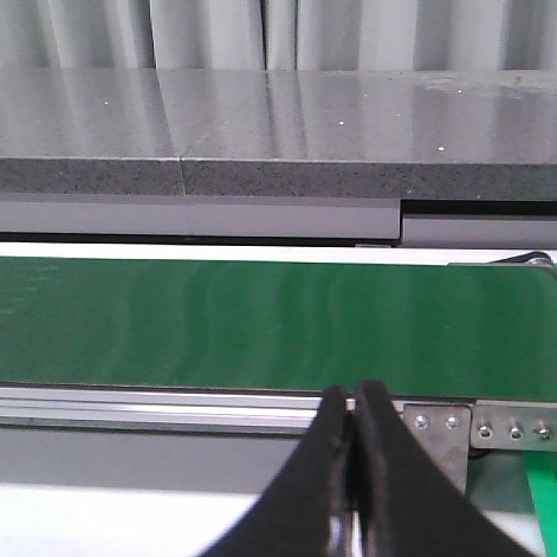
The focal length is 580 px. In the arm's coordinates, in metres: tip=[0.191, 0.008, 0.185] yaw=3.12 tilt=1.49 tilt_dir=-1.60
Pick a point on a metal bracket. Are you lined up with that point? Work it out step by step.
Metal bracket: pixel (440, 428)
Where the gripper would land if lowered straight down: below the image
Gap right in the image ≈ 0.043 m
Gap up in the image ≈ 0.143 m
Image right, in the arm's axes = (cos(yaw), sin(yaw)) = (cos(3.12), sin(3.12)) = (-1.000, 0.022)
Image up, in the arm's axes = (-sin(yaw), cos(yaw)) = (-0.022, -1.000)
Move = gap right * image right + gap up * image up = 0.043 * (-1.000, 0.022) + 0.143 * (-0.022, -1.000) = (-0.046, -0.142) m
Goal = tip + move = (0.191, 0.008) + (-0.046, -0.142) = (0.145, -0.134) m
Distance to move = sqrt((-0.046)^2 + (-0.142)^2) = 0.149 m
Lined up (within 0.02 m)? 0.149 >= 0.02, so no
